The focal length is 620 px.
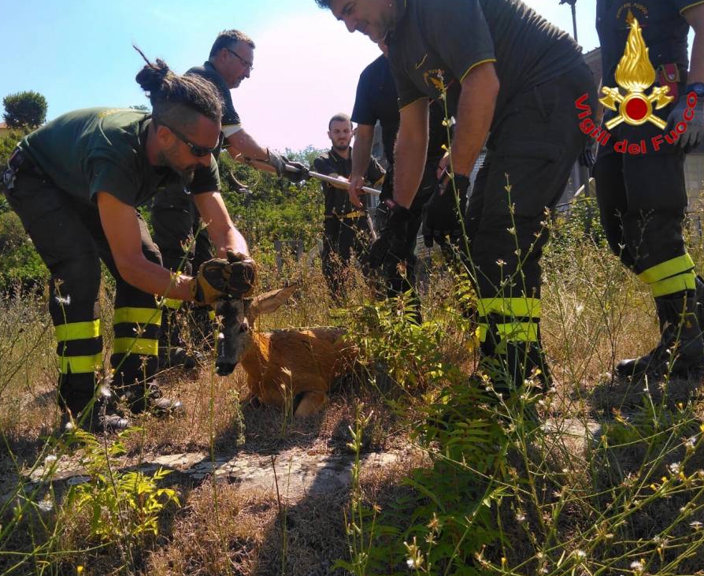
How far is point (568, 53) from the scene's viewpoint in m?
2.67

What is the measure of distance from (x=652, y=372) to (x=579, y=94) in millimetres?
1405

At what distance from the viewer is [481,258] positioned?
251 cm

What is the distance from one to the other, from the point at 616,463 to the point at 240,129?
4.20 metres

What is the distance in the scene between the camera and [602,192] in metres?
3.28

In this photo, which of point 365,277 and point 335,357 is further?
point 365,277

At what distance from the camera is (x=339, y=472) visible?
2446mm

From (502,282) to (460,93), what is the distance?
1029 millimetres

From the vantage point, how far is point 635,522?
2.04 meters

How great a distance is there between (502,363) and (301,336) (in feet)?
4.80

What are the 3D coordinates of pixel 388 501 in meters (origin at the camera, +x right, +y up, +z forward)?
(0.13, -0.76, 2.19)

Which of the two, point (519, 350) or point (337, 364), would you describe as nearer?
point (519, 350)

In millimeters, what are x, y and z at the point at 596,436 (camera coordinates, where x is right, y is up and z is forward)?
(975, -590, 2458)

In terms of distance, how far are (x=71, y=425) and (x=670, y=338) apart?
2516 millimetres

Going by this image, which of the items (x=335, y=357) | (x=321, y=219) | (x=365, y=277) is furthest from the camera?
(x=321, y=219)

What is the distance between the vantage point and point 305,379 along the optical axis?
3.24 meters

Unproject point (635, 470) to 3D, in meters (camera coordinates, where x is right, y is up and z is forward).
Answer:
(1.03, -0.66, 2.25)

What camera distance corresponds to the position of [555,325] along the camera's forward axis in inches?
158

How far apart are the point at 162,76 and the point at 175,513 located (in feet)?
6.47

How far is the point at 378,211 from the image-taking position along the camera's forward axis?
3332 millimetres

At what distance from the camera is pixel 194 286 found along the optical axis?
265cm

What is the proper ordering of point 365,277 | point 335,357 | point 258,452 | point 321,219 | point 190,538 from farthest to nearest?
point 321,219
point 365,277
point 335,357
point 258,452
point 190,538

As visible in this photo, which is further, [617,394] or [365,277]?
[365,277]
